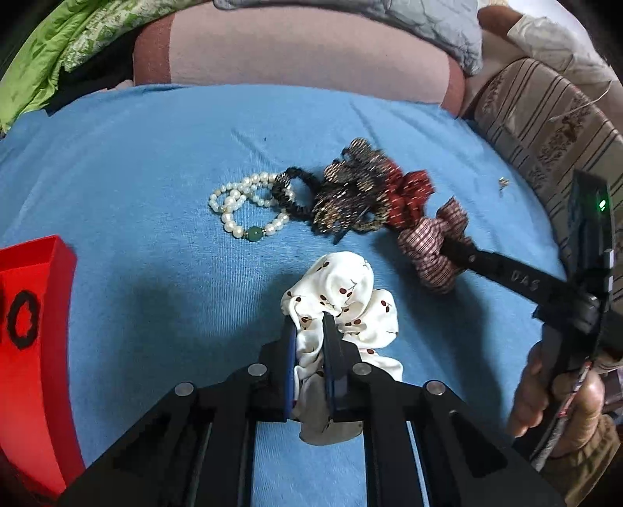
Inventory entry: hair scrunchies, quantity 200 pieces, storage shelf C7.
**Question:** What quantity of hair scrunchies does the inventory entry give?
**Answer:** 200 pieces

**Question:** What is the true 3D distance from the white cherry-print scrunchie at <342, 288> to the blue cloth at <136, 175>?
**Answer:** 232mm

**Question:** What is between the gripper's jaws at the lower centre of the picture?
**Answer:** It is a white fabric scrunchie with small dark reddish spots.

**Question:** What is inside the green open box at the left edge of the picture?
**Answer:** The box is red, not green, and it holds a black ring-shaped band.

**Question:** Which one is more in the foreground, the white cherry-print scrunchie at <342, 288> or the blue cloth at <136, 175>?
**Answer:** the white cherry-print scrunchie

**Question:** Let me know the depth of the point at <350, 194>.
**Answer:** 181mm

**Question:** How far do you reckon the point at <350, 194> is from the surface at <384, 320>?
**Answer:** 104mm

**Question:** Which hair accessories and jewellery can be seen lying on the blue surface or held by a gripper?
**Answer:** Scrunchies, a pearl-like beaded bracelet, a black beaded band

